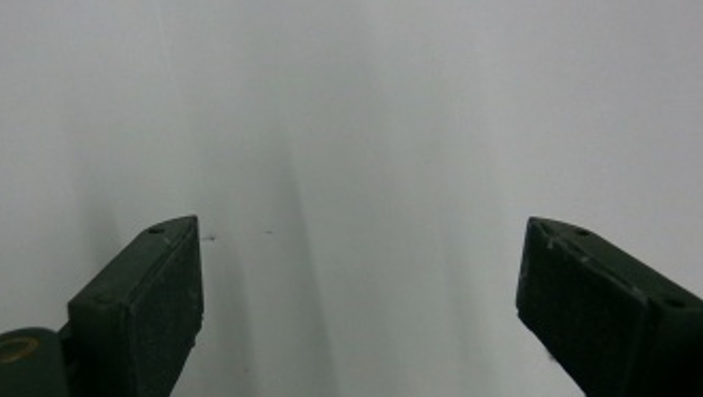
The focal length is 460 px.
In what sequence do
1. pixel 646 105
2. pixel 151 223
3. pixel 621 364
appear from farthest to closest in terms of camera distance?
1. pixel 646 105
2. pixel 151 223
3. pixel 621 364

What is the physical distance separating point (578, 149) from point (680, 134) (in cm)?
6.1

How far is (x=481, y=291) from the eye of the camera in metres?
0.170

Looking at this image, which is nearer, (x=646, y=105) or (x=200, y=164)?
(x=200, y=164)

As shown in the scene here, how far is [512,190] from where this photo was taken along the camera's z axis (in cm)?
17.8

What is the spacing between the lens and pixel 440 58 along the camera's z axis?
167mm

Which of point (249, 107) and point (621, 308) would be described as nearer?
point (621, 308)

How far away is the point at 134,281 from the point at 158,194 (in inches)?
2.56

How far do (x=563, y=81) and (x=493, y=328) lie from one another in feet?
0.330

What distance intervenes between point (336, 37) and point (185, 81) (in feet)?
0.166

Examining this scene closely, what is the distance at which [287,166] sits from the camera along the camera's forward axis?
14.3 cm

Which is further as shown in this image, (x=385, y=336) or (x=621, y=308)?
(x=385, y=336)

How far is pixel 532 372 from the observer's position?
178 mm

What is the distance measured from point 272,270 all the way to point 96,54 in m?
0.078

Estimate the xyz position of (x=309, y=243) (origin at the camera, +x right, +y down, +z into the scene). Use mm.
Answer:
(-14, 14, 145)

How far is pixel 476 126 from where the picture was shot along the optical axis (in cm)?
17.2

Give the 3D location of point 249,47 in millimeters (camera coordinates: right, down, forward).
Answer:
(-31, -46, 140)

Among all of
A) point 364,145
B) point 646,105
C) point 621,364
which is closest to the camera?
point 621,364

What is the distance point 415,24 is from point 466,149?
0.155 feet

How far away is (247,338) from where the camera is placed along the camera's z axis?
13.6 cm

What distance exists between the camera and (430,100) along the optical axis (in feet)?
0.540

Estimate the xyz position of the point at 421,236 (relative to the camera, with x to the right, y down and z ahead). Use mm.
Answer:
(24, 13, 161)

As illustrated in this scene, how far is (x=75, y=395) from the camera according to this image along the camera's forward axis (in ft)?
0.202
